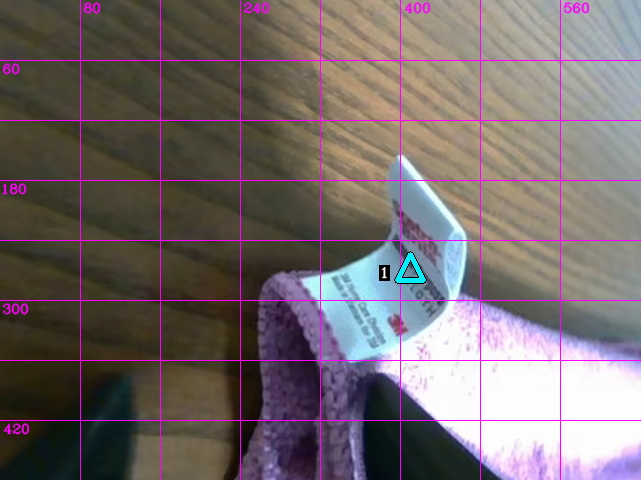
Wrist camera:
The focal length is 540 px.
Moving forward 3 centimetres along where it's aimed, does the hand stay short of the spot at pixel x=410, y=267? No.
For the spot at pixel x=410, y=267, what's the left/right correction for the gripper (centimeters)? Best guess: 3.4 centimetres right.
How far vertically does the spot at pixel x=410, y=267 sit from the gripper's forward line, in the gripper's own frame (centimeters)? Should be 1.6 centimetres up.
